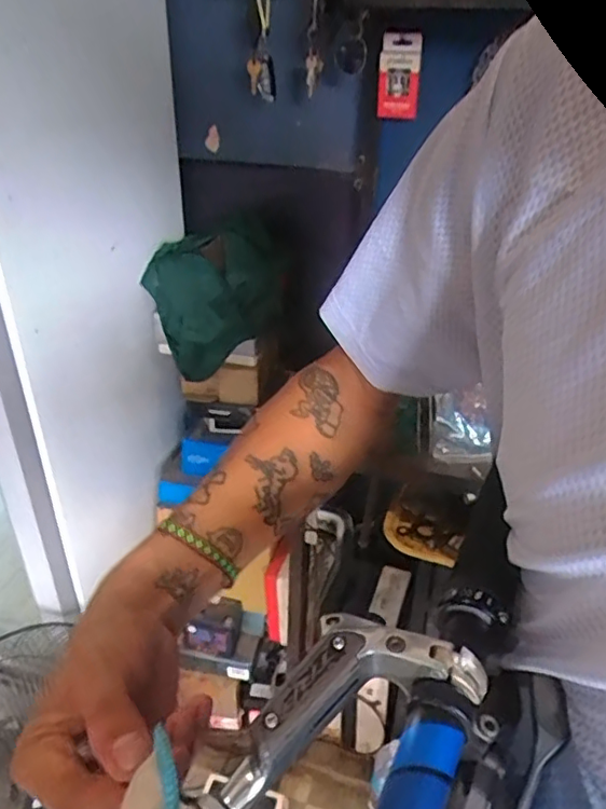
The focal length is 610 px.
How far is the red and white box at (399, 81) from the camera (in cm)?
96.4
